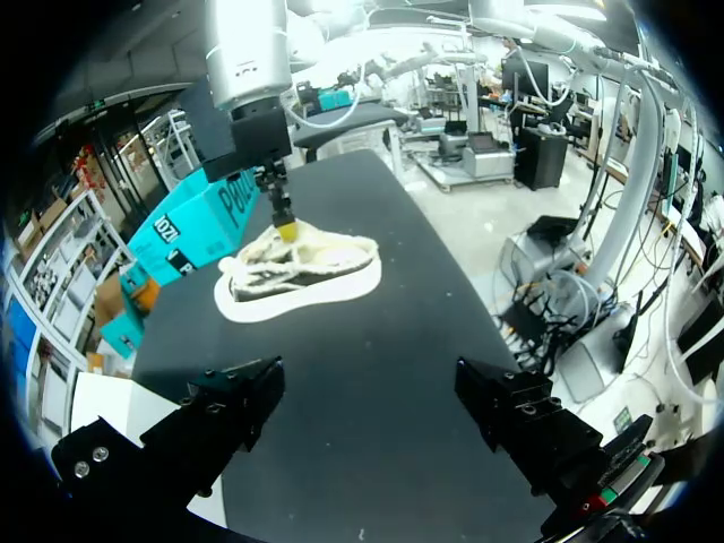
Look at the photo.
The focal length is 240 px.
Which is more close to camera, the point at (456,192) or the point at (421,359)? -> point at (421,359)
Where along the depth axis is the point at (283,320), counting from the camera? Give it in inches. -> 12.6
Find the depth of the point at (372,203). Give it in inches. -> 19.1
